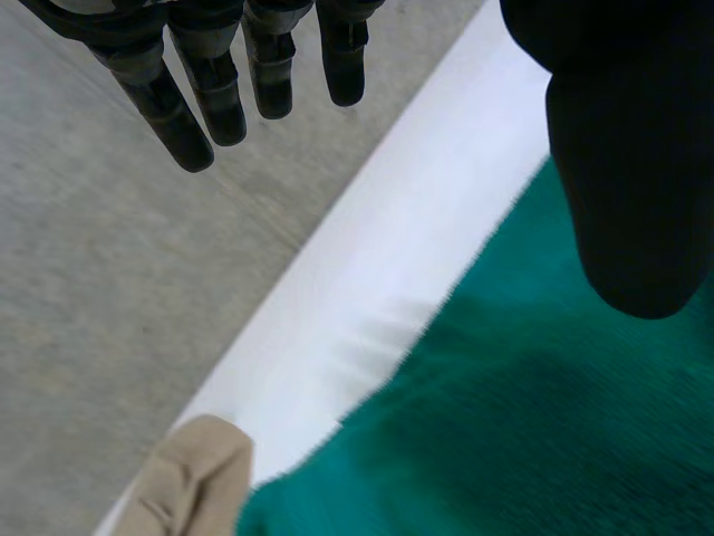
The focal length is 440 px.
closer to camera (pixel (65, 92) vs pixel (283, 509)) = pixel (283, 509)
farther from viewpoint pixel (167, 363) vs pixel (27, 207) = pixel (167, 363)
measured distance pixel (557, 493) to pixel (167, 363) (inches) = 20.6
3D dist pixel (283, 509) to pixel (509, 472) (inches) = 4.1
sensor-to-pixel (509, 472) distance (inches) = 6.2
pixel (65, 92)–pixel (35, 130) distance (inches) = 2.2
